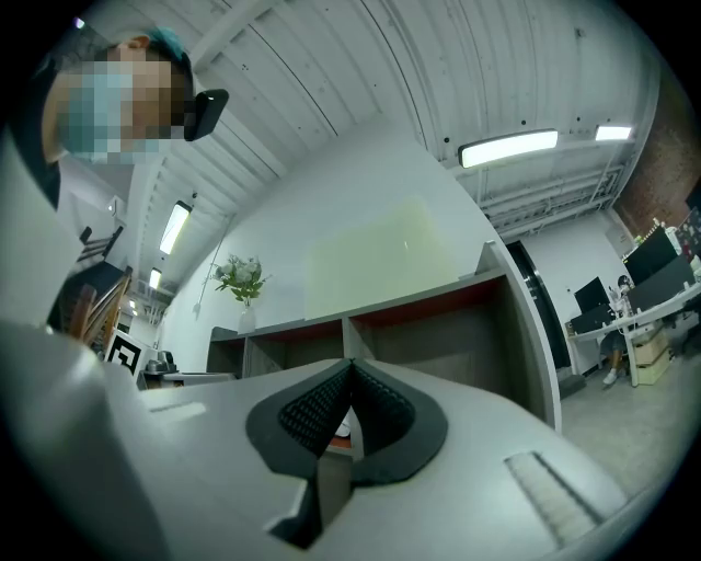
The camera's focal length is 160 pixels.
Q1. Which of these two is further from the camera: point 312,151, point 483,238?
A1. point 312,151

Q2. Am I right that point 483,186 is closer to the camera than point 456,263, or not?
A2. no

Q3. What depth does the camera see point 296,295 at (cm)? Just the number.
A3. 56.4

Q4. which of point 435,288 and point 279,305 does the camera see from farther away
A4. point 279,305

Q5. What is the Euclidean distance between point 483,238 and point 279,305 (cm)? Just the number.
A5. 67.4

